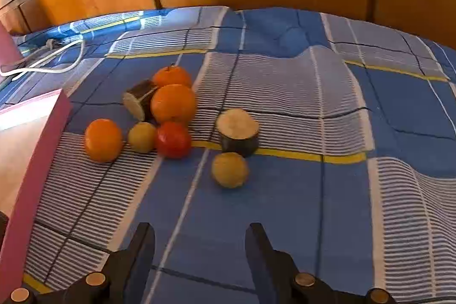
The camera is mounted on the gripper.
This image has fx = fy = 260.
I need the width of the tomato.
2.8 centimetres
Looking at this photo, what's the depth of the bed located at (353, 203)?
15.6 centimetres
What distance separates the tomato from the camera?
20.3 centimetres
